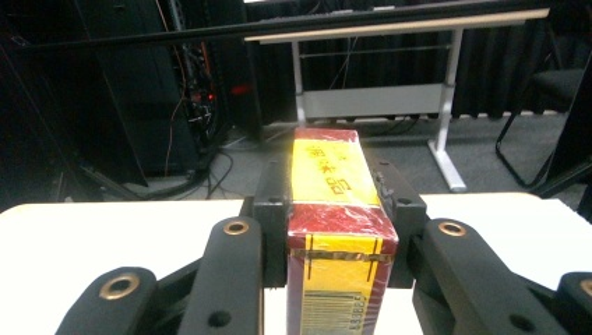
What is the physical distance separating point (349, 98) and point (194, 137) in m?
0.868

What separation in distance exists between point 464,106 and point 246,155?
150.4cm

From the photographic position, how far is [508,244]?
1.018ft

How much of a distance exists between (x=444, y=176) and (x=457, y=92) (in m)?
0.795

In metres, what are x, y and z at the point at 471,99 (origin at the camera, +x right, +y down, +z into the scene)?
(1.178, -0.452, 2.023)

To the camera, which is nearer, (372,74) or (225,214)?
(225,214)

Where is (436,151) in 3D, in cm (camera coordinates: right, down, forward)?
(79.4, -8.8, 170.6)

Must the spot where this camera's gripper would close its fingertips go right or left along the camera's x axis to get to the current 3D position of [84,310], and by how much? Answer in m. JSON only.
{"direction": "left", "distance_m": 0.043}

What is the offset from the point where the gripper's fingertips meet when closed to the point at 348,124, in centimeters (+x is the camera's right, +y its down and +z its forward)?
(37.1, -30.9, 207.1)

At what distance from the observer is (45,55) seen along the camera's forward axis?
1083 millimetres

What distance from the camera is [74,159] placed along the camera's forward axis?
1.325 meters

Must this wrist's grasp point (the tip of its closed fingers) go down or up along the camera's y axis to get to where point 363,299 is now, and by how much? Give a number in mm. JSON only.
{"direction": "down", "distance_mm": 25}

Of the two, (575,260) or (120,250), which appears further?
(120,250)

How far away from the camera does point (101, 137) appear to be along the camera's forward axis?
57.80 inches

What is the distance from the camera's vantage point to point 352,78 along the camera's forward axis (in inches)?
72.08

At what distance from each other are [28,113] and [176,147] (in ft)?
1.967

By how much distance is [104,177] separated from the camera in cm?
140.8

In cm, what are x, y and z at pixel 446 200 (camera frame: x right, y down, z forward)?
(19.2, 4.2, 38.5)

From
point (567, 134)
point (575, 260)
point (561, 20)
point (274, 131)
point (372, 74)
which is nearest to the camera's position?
point (575, 260)

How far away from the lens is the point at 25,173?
121.2 cm

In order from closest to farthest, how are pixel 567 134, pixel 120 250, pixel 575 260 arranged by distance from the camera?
pixel 575 260
pixel 120 250
pixel 567 134

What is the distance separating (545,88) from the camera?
1327 millimetres

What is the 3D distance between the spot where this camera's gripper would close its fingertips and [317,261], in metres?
0.049

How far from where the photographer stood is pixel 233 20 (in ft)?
5.515

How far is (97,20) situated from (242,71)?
0.749 m

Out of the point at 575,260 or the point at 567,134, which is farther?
the point at 567,134

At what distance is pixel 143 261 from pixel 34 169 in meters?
1.282
